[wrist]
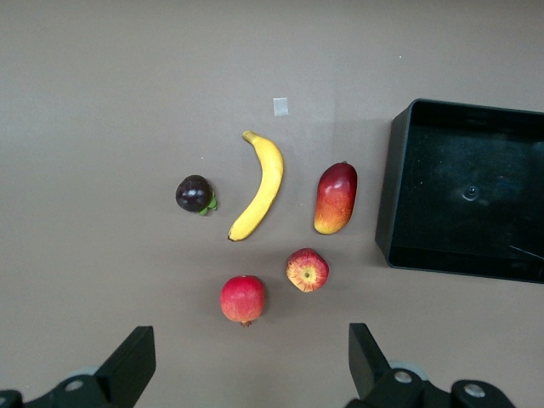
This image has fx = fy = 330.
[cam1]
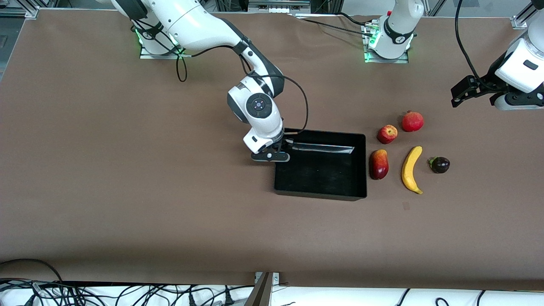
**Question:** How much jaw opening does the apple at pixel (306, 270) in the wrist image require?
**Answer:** 2.7 inches, roughly.

